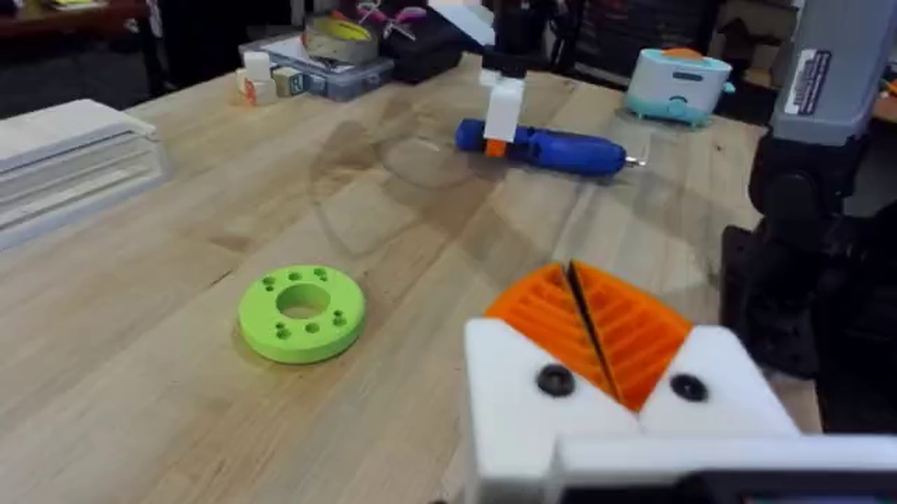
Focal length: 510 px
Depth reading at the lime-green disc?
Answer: The lime-green disc sits about 390 mm away.
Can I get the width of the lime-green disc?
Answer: Just about 86 mm.
